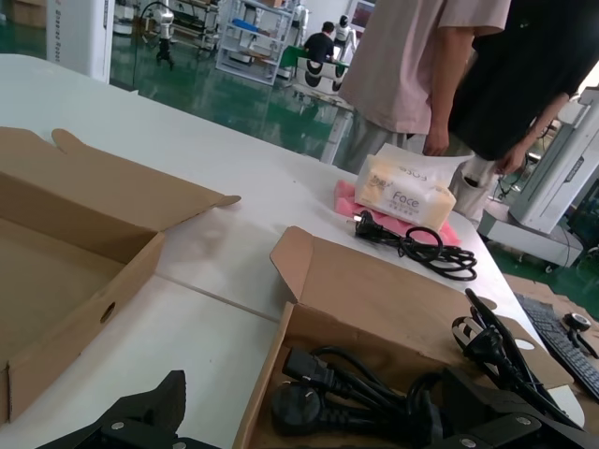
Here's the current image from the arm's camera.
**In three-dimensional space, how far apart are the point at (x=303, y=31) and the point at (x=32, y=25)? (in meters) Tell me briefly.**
I get 4.08 m.

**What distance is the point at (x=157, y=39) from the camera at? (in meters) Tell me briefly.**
Looks like 2.96 m.

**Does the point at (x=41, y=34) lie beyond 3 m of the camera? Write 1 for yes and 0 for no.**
1

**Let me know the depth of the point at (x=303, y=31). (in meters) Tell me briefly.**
Looks like 6.50 m.

